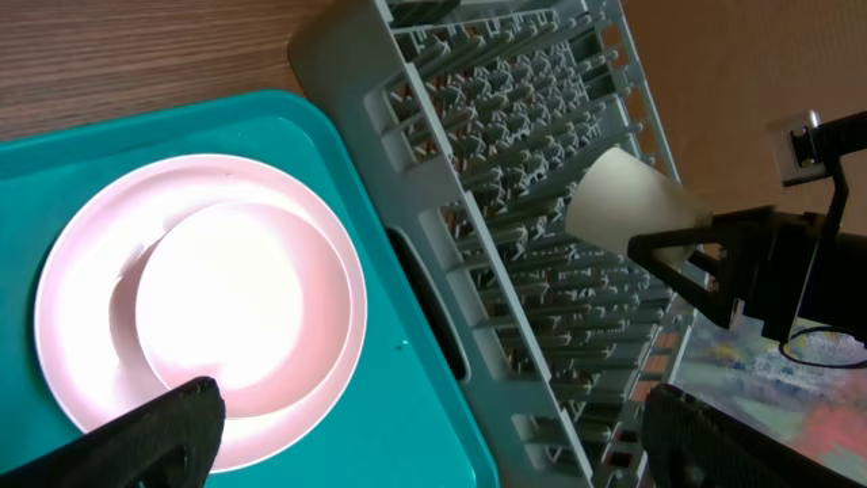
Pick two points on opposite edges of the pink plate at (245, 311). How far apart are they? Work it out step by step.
Real size ≈ 12.4 cm
Edges: (148, 259), (340, 353)
Size in the image = sqrt((340 - 148)^2 + (353 - 259)^2) = 214 px
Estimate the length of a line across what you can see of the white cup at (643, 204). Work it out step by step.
Real size ≈ 6.8 cm
Edges: (615, 251), (662, 174)
Size in the image = sqrt((662 - 615)^2 + (251 - 174)^2) = 90 px
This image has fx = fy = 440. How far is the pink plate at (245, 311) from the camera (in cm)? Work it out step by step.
Depth = focal length * real size / size in the image = 440 * 12.4 / 214 = 25.5 cm
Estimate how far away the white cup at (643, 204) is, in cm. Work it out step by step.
Depth = focal length * real size / size in the image = 440 * 6.8 / 90 = 33.2 cm
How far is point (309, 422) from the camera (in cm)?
28.2
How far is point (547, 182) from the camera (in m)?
0.53
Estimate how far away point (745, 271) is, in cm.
25.6
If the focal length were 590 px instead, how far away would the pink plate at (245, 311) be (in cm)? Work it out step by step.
Depth = focal length * real size / size in the image = 590 * 12.4 / 214 = 34.2 cm
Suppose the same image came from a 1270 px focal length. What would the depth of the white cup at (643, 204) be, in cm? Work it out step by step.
Depth = focal length * real size / size in the image = 1270 * 6.8 / 90 = 96.0 cm
